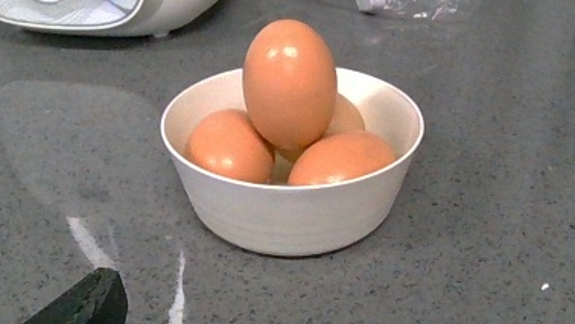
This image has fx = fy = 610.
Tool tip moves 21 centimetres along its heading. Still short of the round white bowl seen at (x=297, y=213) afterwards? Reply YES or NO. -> NO
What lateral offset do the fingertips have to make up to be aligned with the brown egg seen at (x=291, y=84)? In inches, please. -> 0.7 to the left
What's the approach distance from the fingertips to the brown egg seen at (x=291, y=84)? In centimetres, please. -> 15.9
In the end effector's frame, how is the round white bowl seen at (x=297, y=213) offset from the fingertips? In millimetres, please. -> 14 to the left, then 72 down, then 121 forward
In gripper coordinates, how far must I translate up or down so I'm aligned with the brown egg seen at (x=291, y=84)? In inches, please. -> 1.3 down
